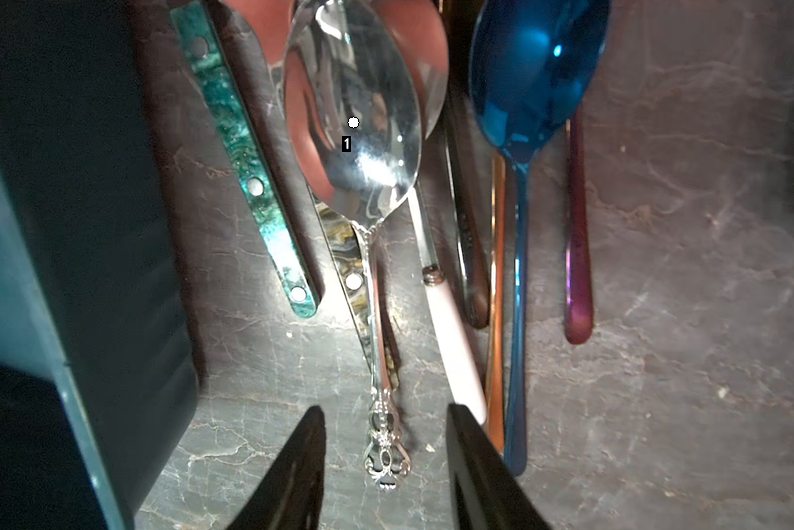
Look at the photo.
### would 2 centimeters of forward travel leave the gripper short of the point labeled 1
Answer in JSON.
{"answer": true}

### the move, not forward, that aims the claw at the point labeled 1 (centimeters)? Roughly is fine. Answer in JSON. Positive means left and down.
{"left_cm": 1, "down_cm": -7}

